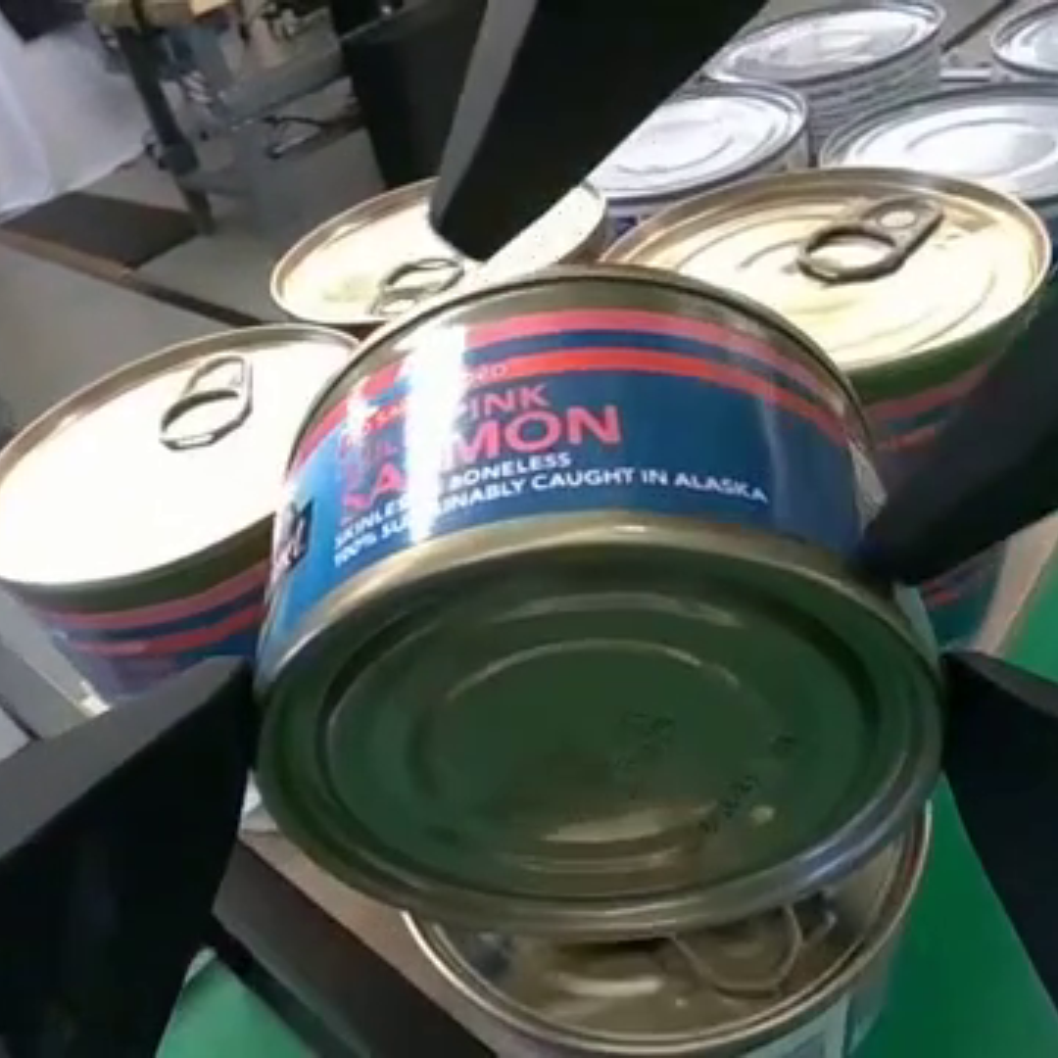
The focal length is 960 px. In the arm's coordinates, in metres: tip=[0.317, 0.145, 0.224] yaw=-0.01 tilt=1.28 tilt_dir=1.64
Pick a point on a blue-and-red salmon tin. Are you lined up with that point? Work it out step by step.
Blue-and-red salmon tin: at (598, 504)
Going straight down, the gripper lands at: (606, 703)
Error right in the image ≈ 0.005 m
Error up in the image ≈ -0.007 m (measured parallel to the ground, though from here the point appears above the landing spot)
Image right, in the arm's axes = (cos(yaw), sin(yaw)) = (cos(-0.01), sin(-0.01)) = (1.000, -0.010)
Image up, in the arm's axes = (-sin(yaw), cos(yaw)) = (0.010, 1.000)
Move = error right · image right + error up · image up = 0.005 · (1.000, -0.010) + (-0.007) · (0.010, 1.000) = (0.005, -0.007) m
New position = tip + move = (0.317, 0.145) + (0.005, -0.007) = (0.322, 0.138) m
Distance to move = √(0.005² + (-0.007)²) = 0.009 m
Lined up (within 0.02 m)? 0.009 < 0.02, so yes
